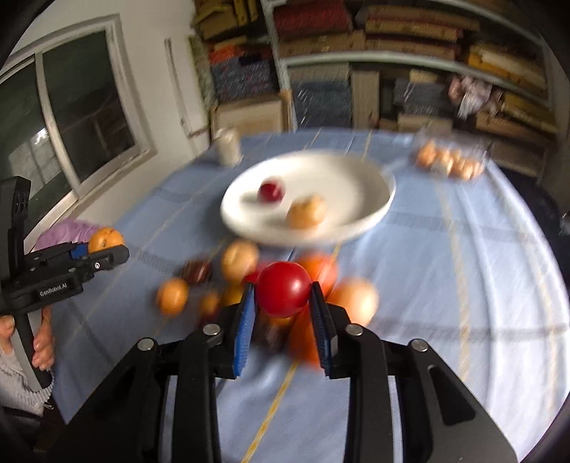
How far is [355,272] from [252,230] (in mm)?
124

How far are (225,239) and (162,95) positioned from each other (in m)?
1.46

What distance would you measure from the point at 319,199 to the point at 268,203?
10.4 centimetres

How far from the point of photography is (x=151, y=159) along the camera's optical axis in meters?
1.20

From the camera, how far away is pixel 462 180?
0.32 metres

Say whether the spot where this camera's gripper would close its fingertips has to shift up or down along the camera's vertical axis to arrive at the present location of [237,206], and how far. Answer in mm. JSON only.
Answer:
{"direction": "up", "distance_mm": 78}

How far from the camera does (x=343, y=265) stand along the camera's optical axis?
0.24 meters

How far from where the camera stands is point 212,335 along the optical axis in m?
0.07

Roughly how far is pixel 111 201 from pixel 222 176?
993 mm

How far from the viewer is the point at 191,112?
1360 mm

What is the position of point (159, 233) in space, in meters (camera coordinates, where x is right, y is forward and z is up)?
(-0.221, 0.355, 0.001)

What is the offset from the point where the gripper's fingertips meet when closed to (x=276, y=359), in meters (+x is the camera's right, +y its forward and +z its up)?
(-0.005, 0.040, -0.072)

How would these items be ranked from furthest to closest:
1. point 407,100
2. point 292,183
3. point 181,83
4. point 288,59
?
1. point 181,83
2. point 288,59
3. point 407,100
4. point 292,183

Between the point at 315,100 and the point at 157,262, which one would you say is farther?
the point at 315,100

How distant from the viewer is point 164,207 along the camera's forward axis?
1.383ft

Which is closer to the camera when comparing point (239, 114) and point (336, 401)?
point (336, 401)

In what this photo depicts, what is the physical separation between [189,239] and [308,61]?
1.31 metres

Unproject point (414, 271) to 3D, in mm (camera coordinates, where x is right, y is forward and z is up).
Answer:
(147, 208, -41)

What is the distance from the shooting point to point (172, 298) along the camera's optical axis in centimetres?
20.9

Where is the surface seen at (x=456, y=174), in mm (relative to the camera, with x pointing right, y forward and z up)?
(355, 327, 121)

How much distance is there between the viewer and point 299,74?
1.13 metres

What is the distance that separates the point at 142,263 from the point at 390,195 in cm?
38.1

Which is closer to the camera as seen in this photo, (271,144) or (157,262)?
(157,262)

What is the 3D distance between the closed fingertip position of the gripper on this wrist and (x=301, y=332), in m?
0.04

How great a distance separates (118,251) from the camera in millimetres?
165

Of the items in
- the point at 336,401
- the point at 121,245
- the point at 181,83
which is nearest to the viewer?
the point at 336,401

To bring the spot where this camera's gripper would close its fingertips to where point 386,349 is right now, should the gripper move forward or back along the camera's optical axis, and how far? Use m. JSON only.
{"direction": "back", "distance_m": 0.061}
